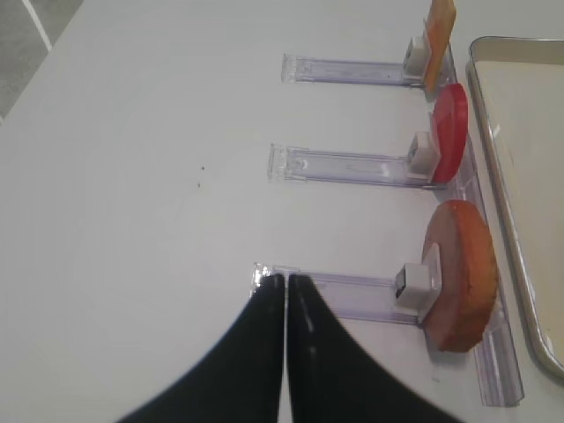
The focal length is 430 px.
[INFO] point (402, 219) distance from lens: 37 centimetres.
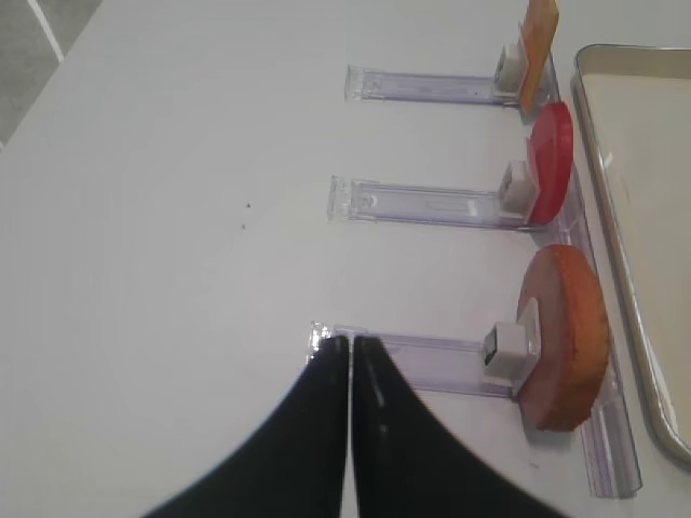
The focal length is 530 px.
[INFO] point (219, 176) distance from lens: 44 centimetres.
